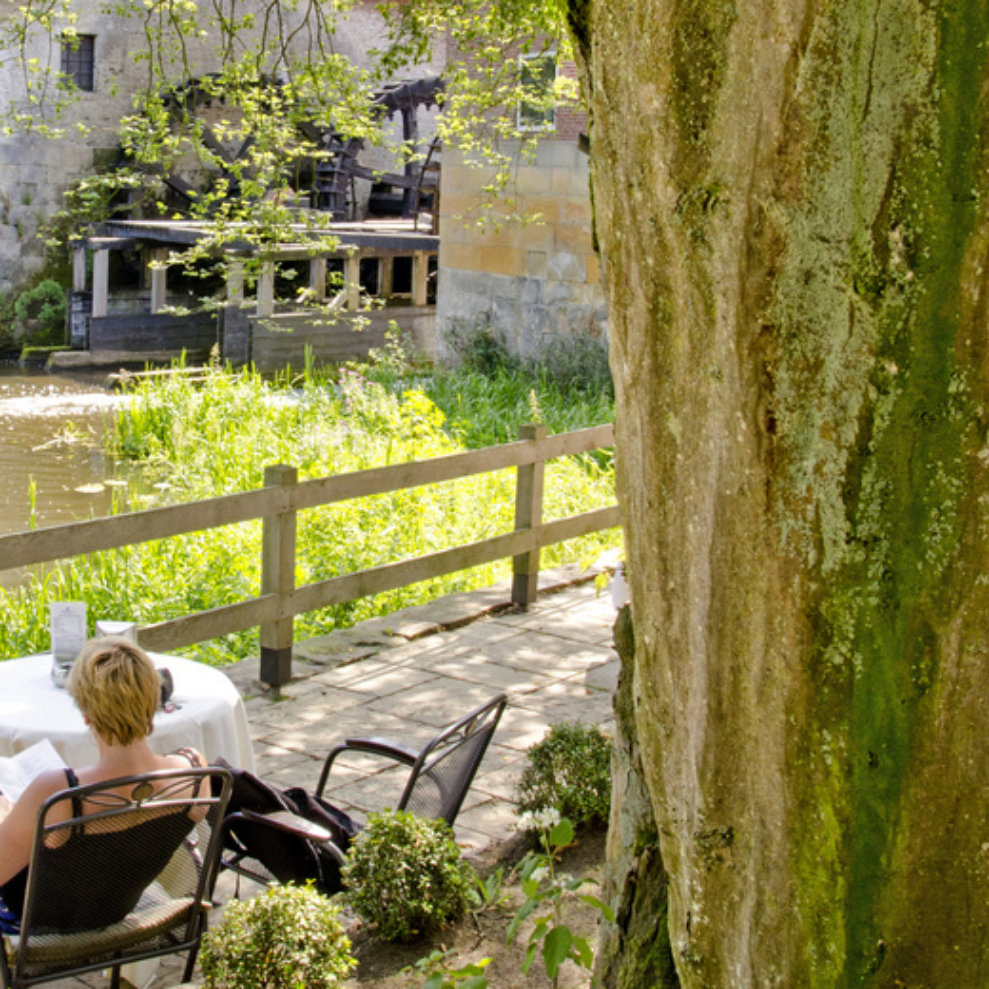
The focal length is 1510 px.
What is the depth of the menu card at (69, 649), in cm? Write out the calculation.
Opposite edges: (61, 601), (64, 687)
Real span ≈ 27.3 cm
Span in the image = √((64 − 61)² + (687 − 601)²) = 86 px
Depth = focal length × real span ÷ span in the image = 1510 × 27.3 ÷ 86 = 479.3 cm
